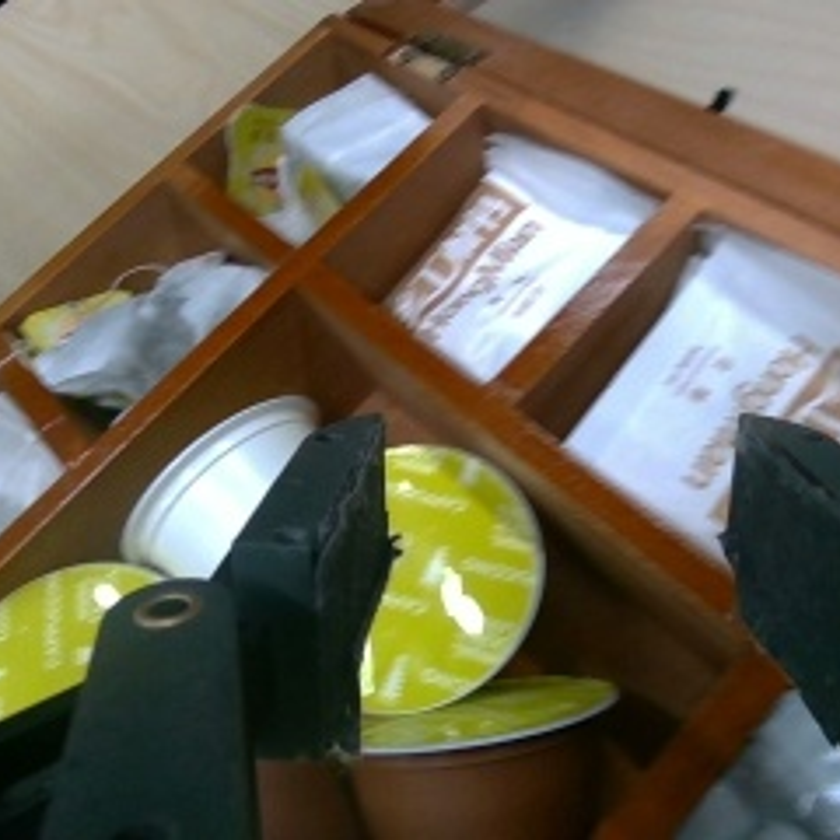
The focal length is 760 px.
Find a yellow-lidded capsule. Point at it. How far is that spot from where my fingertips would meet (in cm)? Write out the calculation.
Where the fingertips would meet: pixel (552, 463), depth ≈ 11.2 cm
Yellow-lidded capsule: pixel (453, 568), depth ≈ 14.3 cm
Ahead = object depth - fingertip depth = 14.3 - 11.2 = 3.1 cm
Right of the fingertips ≈ -1.6 cm
Down from the fingertips ≈ 2.2 cm
Distance = √(ahead² + right² + down²) = √(3.1² + (-1.6)² + 2.2²) = 4.1 cm
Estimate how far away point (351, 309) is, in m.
0.161
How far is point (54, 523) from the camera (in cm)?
16.1
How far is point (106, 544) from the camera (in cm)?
16.9
